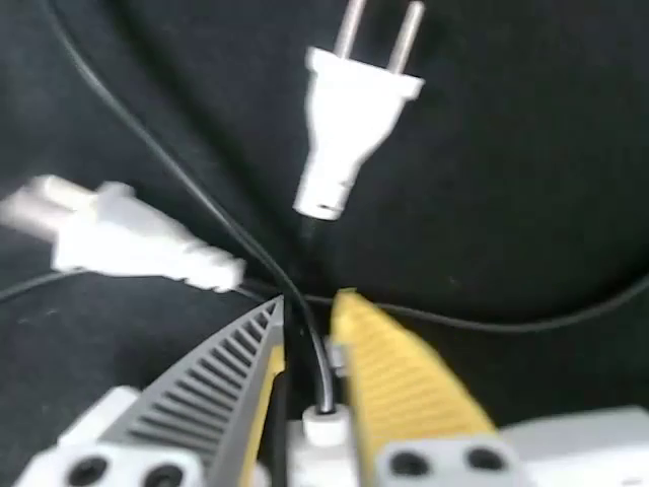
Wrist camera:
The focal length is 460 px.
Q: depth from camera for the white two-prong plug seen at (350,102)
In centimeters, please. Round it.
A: 10 centimeters.
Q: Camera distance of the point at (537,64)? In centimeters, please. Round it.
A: 10 centimeters.
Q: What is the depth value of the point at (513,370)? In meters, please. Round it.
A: 0.12 meters.
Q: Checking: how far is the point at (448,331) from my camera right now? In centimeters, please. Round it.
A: 11 centimeters.
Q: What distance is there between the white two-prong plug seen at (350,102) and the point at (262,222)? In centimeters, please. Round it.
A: 3 centimeters.
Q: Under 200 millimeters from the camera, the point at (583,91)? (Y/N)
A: Y.
